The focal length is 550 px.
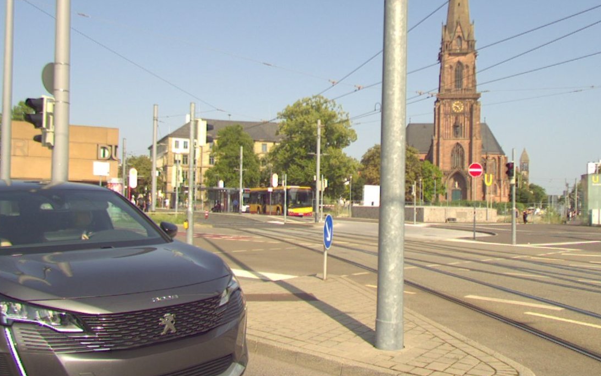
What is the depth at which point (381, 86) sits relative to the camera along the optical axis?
16.1 feet

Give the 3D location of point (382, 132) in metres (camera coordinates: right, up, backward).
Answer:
(0.74, 0.48, -4.93)

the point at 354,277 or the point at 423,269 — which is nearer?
the point at 354,277

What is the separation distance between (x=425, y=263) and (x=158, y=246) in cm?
1094

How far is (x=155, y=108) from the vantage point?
34387 millimetres

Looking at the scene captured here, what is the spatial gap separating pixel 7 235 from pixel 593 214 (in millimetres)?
46430

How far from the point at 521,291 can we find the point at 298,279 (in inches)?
151

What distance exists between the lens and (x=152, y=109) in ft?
112

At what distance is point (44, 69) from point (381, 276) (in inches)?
295

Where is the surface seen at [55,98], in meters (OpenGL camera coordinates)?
(-4.45, 1.56, -10.02)

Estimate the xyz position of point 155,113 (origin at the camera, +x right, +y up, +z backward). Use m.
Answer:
(-9.08, 4.53, -34.42)

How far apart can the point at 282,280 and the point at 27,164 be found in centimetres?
4313

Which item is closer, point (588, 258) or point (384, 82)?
point (384, 82)

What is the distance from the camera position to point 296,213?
168 feet

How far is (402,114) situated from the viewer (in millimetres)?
4849

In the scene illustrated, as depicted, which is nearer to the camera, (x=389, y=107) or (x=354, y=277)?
(x=389, y=107)

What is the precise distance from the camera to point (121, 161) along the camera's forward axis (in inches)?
2099

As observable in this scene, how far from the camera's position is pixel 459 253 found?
1776 cm

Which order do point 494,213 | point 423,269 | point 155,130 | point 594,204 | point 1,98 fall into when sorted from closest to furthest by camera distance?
point 423,269, point 1,98, point 155,130, point 594,204, point 494,213

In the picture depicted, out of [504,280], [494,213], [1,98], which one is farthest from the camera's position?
[494,213]

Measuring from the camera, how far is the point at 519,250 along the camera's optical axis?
62.0ft

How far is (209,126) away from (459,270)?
648cm

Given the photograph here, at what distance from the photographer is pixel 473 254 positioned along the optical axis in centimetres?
1716
